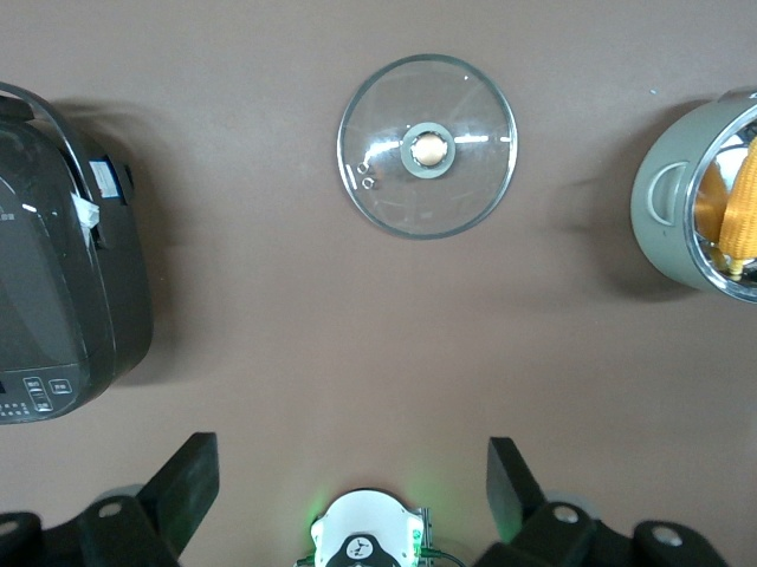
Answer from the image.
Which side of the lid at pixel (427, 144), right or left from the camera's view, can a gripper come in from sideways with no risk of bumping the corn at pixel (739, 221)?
left

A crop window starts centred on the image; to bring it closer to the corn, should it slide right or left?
right

